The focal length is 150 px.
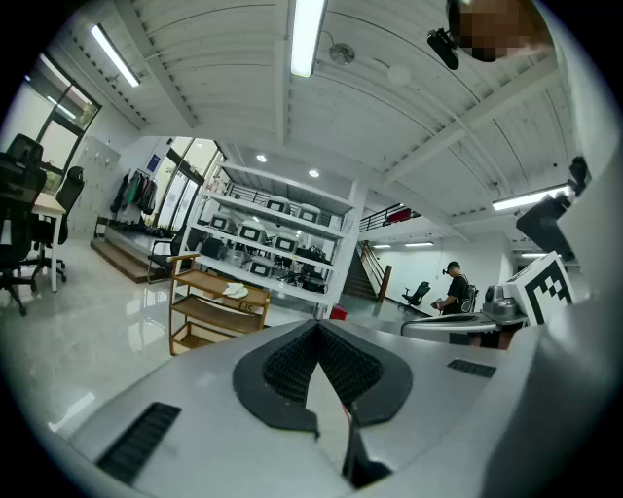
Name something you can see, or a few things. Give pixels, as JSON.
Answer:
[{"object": "person", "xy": [456, 289]}]

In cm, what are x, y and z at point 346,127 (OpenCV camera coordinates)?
(43.7, -167.5, 168.3)

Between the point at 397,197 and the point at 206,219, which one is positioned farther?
the point at 206,219

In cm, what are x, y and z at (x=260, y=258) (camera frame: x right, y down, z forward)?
(-66.7, 12.2, 175.2)

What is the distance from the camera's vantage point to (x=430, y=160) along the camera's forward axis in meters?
1.641

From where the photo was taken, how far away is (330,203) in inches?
77.79

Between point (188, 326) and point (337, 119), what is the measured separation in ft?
9.268

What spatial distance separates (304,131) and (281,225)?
1524mm

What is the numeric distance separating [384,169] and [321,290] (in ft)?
7.429

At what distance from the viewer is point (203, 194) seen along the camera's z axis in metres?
1.474

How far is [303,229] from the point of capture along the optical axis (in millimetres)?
2100

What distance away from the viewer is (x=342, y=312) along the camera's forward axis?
1.686 metres

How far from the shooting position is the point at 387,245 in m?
6.102

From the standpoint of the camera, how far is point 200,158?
4447 mm

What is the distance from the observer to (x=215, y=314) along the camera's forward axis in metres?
0.879

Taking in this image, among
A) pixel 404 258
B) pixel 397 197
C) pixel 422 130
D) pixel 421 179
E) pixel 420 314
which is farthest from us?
pixel 404 258

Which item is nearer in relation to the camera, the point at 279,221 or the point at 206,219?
the point at 279,221

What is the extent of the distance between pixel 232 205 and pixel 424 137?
277.0cm
